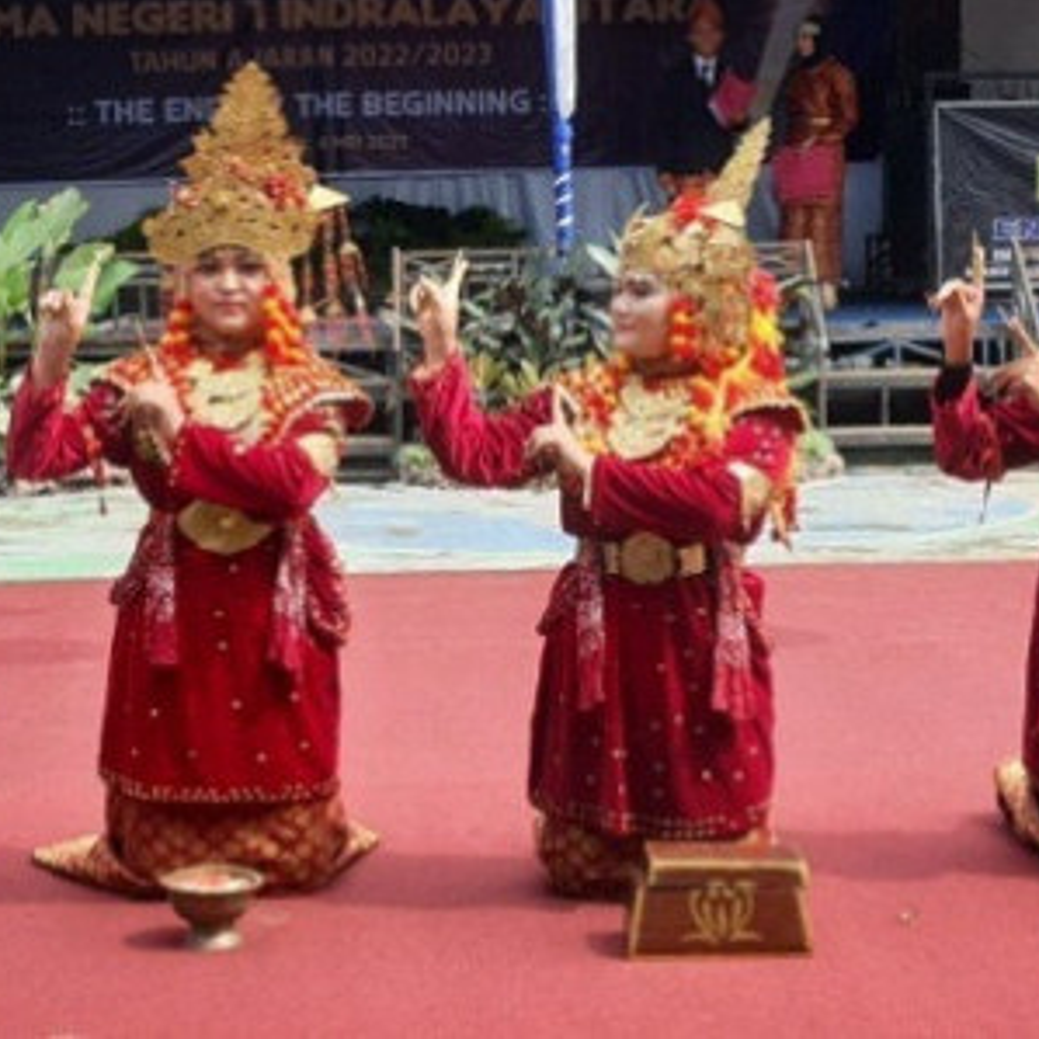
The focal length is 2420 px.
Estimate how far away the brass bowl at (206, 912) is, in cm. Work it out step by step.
Edges: (160, 886), (264, 886)
True span ≈ 16.7 cm
Apparent span = 264 - 160 = 104 px
Depth = focal length * true span / apparent span = 2420 * 16.7 / 104 = 388.6 cm
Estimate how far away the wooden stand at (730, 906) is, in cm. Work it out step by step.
Edges: (630, 902), (809, 900)
True span ≈ 28.3 cm
Apparent span = sqrt((809 - 630)^2 + (902 - 900)^2) = 179 px
Depth = focal length * true span / apparent span = 2420 * 28.3 / 179 = 382.6 cm
